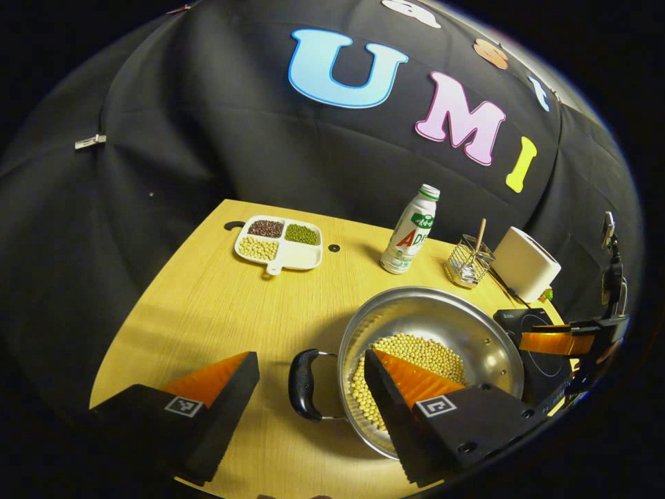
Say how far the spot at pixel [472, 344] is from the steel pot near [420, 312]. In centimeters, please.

12.1

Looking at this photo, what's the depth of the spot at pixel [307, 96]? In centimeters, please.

42.2

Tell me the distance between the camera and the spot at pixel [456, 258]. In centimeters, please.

50.3

